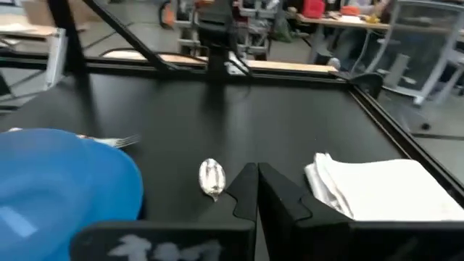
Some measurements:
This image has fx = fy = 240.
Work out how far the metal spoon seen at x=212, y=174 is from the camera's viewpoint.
approx. 32 cm
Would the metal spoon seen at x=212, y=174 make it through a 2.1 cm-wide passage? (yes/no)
no
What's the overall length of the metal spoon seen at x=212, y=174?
approx. 5 cm
